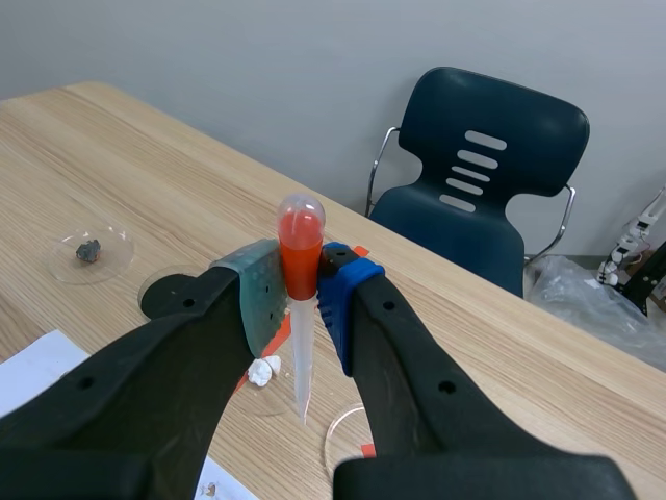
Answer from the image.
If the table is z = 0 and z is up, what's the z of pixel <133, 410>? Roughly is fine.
12 in
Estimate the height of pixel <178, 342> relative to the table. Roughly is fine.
12 in
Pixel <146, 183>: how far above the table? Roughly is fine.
0 in
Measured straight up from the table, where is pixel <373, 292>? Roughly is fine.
12 in
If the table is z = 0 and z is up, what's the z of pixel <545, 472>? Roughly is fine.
13 in
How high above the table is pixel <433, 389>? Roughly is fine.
13 in
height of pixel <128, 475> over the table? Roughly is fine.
13 in
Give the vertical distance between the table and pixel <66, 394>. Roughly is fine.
12 in
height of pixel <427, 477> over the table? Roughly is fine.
13 in
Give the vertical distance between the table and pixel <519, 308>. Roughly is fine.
0 in
